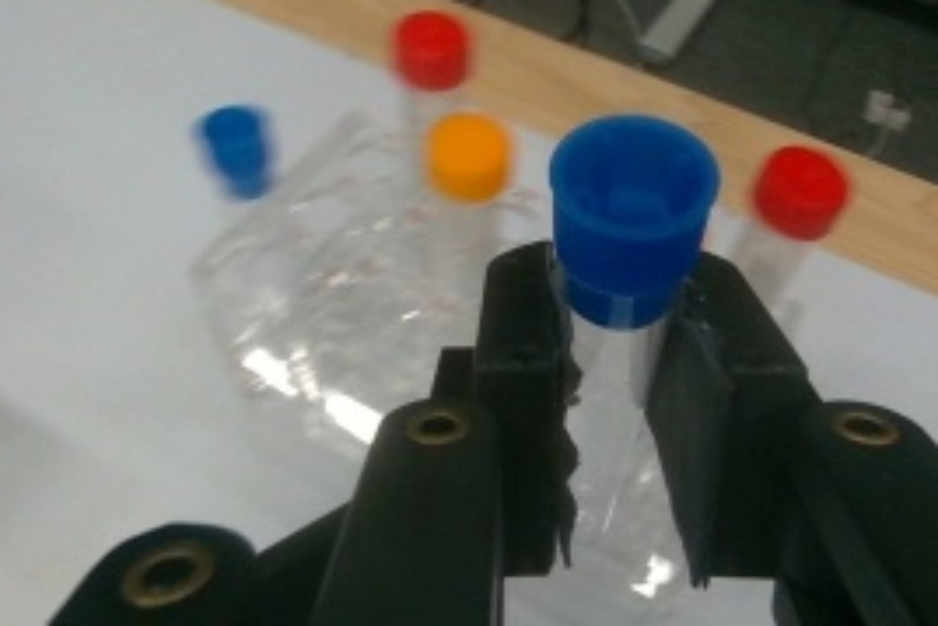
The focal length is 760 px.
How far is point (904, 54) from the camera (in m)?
1.54
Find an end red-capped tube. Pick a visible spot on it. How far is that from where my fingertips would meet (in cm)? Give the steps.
Where the fingertips would meet: at (591, 312), depth ~ 11.2 cm
End red-capped tube: at (803, 190), depth ~ 16.9 cm
Ahead = object depth - fingertip depth = 16.9 - 11.2 = 5.7 cm
Right of the fingertips ~ 5.2 cm
Down from the fingertips ~ -2.4 cm
Total distance = sqrt(ahead**2 + right**2 + down**2) = sqrt(5.7**2 + 5.2**2 + (-2.4)**2) = 8.1 cm
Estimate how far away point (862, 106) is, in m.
1.42
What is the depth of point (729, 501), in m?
0.08
